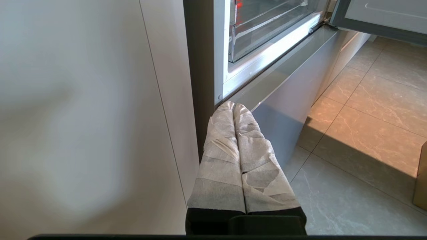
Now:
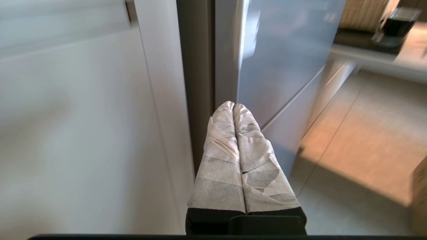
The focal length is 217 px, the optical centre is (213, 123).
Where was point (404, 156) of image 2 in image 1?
[416, 128]
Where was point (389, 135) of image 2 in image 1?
[402, 106]
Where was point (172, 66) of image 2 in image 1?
[170, 1]
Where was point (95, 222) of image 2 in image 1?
[87, 184]
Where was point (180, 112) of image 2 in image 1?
[180, 63]
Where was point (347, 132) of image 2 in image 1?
[358, 102]
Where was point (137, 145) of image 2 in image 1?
[131, 100]
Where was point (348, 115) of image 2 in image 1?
[360, 84]
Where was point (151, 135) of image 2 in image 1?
[147, 88]
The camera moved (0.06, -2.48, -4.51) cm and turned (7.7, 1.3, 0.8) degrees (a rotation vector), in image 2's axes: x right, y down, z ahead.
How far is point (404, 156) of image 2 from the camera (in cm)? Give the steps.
In image 1: (416, 128)
Lens distortion: small
Corrected for the turn = (416, 128) rotated by (-7.7, -1.3, -0.8) degrees = (409, 154)
Shift in x = 409 - 404 = 5 px, too small to triangulate
Depth by eye ~ 146.5 cm
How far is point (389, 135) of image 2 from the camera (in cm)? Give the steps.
In image 1: (402, 106)
Lens distortion: small
Corrected for the turn = (402, 106) rotated by (-7.7, -1.3, -0.8) degrees = (393, 133)
Shift in x = 393 - 389 = 4 px, too small to triangulate
Depth by eye ~ 162.1 cm
